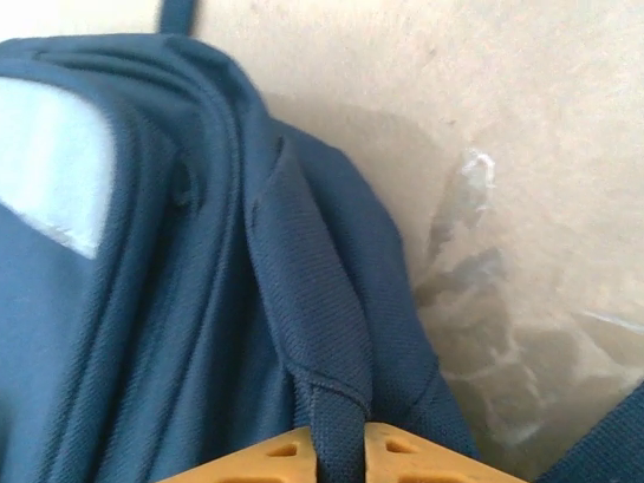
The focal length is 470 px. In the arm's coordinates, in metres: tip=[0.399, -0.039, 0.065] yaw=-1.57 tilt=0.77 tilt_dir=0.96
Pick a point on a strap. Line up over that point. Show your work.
Strap: at (322, 320)
Spot straight below the gripper: (397, 420)
Offset right in the image ≈ -0.003 m
Offset up in the image ≈ 0.026 m
Image right, in the arm's axes = (cos(yaw), sin(yaw)) = (cos(-1.57), sin(-1.57)) = (0.001, -1.000)
Image up, in the arm's axes = (-sin(yaw), cos(yaw)) = (1.000, 0.001)
Move = offset right · image right + offset up · image up = -0.003 · (0.001, -1.000) + 0.026 · (1.000, 0.001) = (0.026, 0.003) m
New position = tip + move = (0.399, -0.039) + (0.026, 0.003) = (0.425, -0.036) m
Distance to move = √(0.026² + 0.003²) = 0.026 m
Lined up already (within 0.02 m)? 0.026 ≥ 0.02, so no
